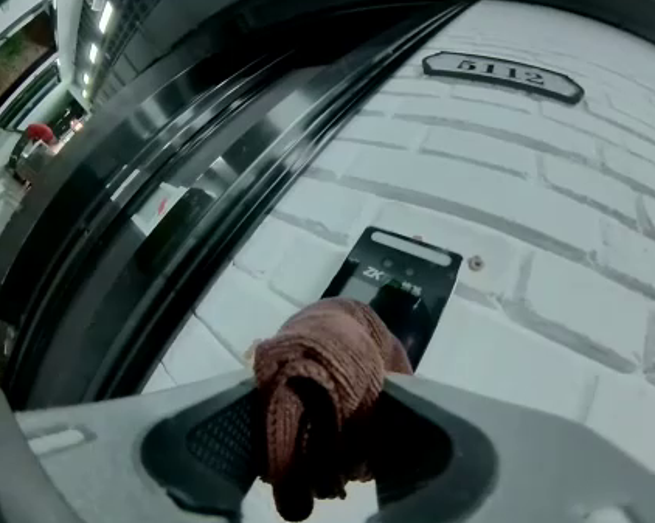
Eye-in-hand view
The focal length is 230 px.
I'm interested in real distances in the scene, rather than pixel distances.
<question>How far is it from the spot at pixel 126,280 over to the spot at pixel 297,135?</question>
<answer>Roughly 0.246 m.</answer>
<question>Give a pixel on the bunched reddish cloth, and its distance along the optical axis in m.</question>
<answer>323,374, 0.074 m</answer>
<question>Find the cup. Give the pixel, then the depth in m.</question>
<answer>I don't see the cup anywhere in the frame.</answer>
